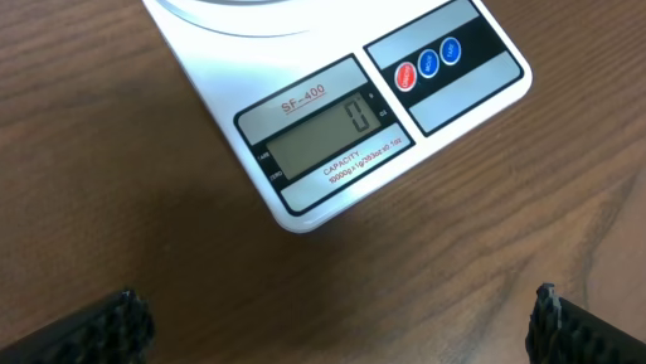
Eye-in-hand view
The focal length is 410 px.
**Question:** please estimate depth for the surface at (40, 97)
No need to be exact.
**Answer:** ~0.22 metres

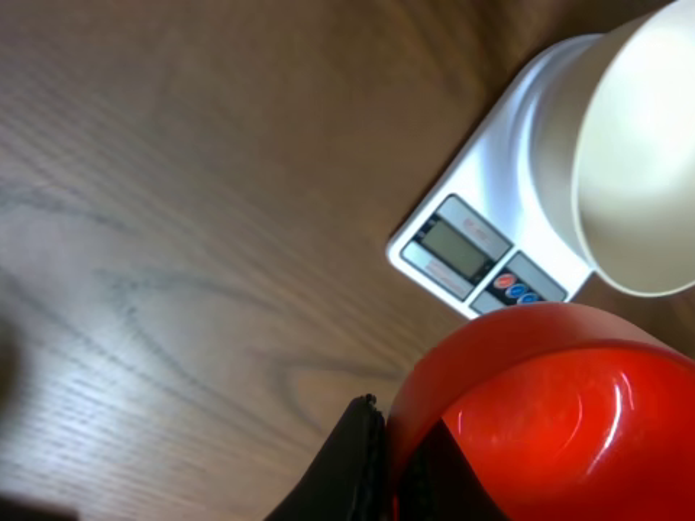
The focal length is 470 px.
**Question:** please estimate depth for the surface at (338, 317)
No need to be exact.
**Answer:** ~0.33 metres

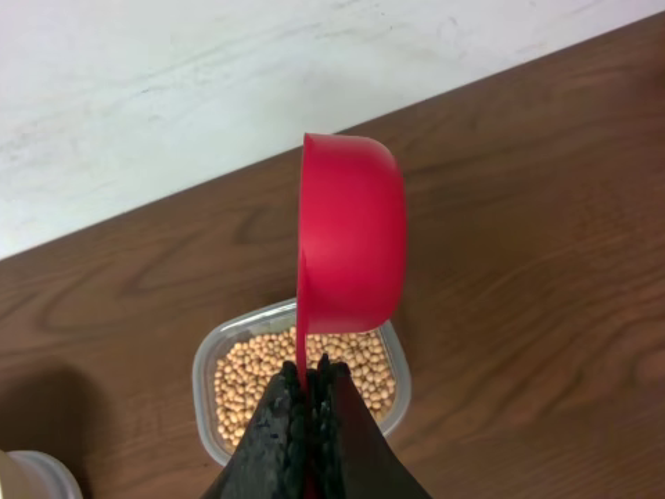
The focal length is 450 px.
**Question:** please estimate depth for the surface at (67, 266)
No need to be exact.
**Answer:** ~0.50 metres

